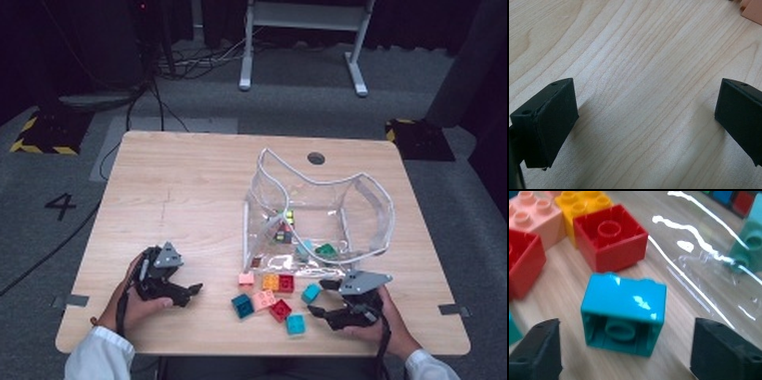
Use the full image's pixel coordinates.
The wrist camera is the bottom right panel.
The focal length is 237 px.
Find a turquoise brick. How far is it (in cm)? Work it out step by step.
Pixel: (623, 318)
Endpoints: (580, 305), (663, 321)
Apparent size = √((663 - 580)² + (321 - 305)²) = 85 px
Real size ≈ 3.3 cm
Distance = focal length × real size / apparent size = 237 × 3.3 / 85 = 9.2 cm
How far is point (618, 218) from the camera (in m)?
0.139
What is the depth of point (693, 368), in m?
0.105
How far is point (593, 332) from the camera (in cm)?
11.3
